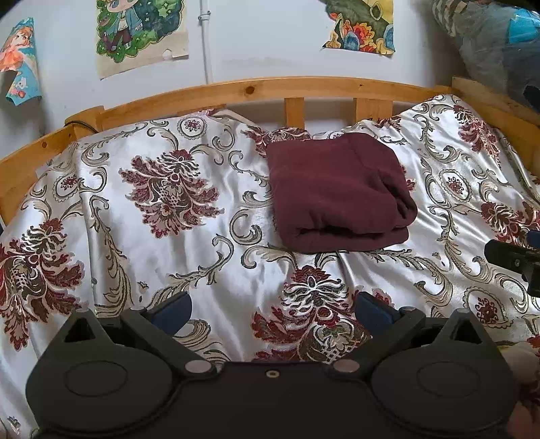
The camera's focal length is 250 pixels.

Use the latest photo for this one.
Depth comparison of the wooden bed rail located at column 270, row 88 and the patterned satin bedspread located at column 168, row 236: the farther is the wooden bed rail.
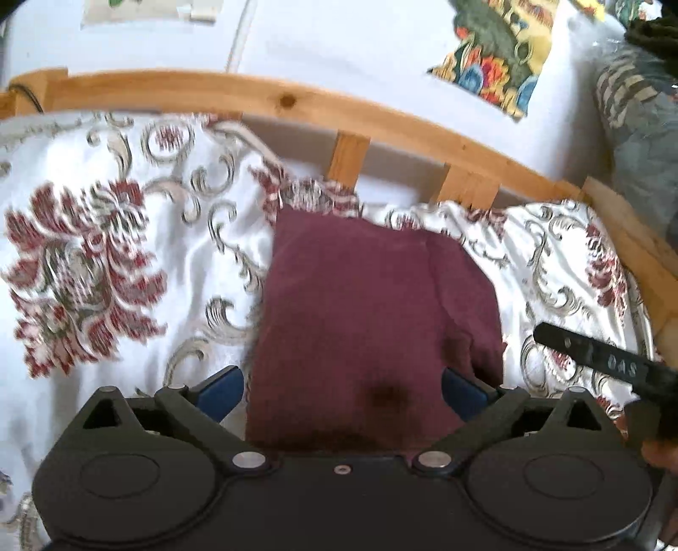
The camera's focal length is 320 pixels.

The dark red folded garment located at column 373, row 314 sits 9 inches from the camera.
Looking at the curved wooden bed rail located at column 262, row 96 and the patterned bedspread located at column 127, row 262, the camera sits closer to the patterned bedspread.
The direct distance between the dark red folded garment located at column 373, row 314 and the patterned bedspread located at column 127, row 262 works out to 8 inches.
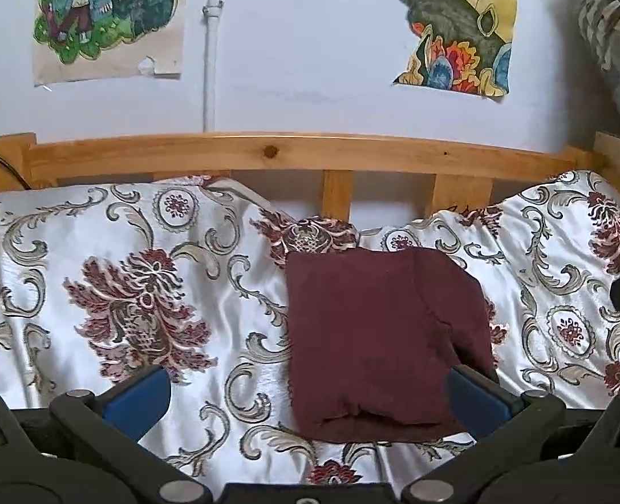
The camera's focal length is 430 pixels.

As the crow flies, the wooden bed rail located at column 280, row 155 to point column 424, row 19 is 13 inches.
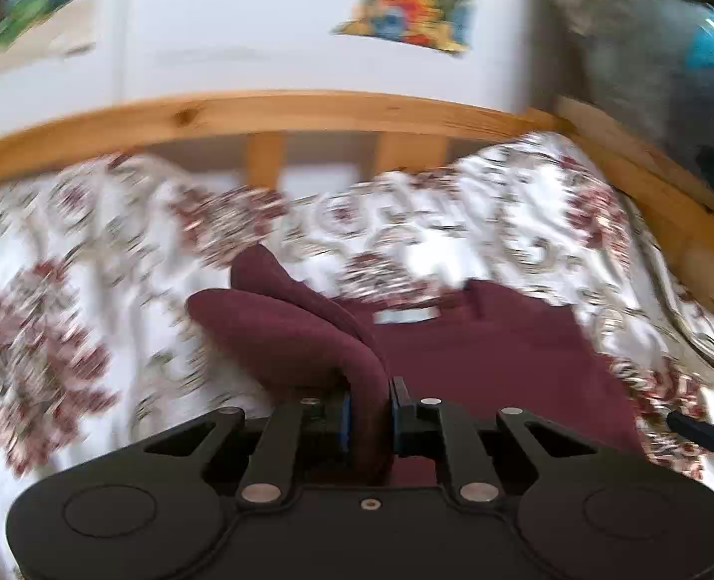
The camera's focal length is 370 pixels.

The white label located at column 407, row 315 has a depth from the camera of 13 inches.
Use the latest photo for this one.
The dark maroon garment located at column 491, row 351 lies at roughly 13 inches from the camera.
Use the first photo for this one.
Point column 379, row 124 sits 22 inches from the camera.
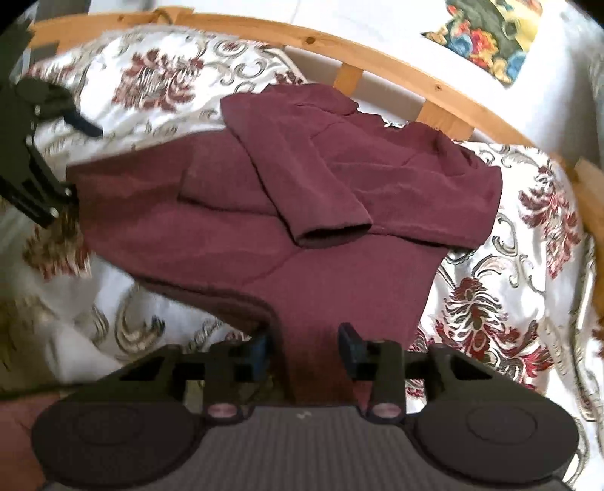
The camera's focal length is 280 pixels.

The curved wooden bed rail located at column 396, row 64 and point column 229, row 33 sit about 15 inches from each other.
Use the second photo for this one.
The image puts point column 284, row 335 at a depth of 7 inches.
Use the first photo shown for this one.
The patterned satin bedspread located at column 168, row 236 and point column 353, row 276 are 9 inches apart.
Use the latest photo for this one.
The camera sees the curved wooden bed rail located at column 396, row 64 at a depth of 17 inches.
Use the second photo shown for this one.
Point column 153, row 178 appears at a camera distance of 10 inches.
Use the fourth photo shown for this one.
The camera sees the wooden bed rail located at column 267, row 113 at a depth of 16 inches.
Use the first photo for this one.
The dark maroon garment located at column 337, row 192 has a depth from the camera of 12 inches.
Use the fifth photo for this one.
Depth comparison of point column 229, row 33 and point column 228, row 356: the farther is point column 229, row 33.
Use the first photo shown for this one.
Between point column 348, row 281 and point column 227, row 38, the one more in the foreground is point column 348, row 281.
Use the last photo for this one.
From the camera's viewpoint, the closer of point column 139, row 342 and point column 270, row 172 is point column 139, row 342.
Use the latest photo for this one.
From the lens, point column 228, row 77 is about 17 inches away.
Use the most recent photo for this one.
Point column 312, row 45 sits 18 inches from the camera.
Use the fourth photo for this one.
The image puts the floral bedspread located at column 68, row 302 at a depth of 10 inches.
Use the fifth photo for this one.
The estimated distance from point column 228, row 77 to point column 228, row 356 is 21 inches.
